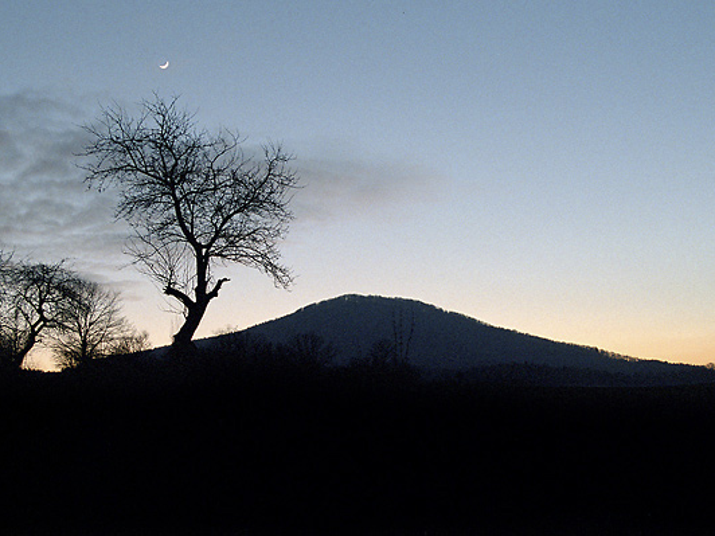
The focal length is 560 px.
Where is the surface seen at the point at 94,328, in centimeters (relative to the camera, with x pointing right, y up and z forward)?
(-2090, -481, 4463)

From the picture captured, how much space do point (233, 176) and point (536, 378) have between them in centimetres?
1306

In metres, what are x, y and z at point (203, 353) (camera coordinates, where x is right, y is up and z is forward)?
(-3.39, -1.89, 12.36)

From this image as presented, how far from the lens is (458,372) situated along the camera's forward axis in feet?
46.8

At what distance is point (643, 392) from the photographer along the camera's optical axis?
485 inches

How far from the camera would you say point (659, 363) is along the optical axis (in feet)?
211

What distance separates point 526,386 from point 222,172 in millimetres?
12435

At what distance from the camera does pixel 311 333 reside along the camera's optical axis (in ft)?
53.6

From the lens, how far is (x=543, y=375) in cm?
2548

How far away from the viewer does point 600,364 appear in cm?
7504

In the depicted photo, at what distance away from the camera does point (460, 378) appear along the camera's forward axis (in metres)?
13.4

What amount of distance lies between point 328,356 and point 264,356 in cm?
238

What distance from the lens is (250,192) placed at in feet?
65.0

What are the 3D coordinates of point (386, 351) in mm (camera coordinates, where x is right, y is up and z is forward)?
(854, -2460, 16579)

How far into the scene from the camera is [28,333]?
32073 millimetres

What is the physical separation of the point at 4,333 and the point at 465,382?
93.5 feet
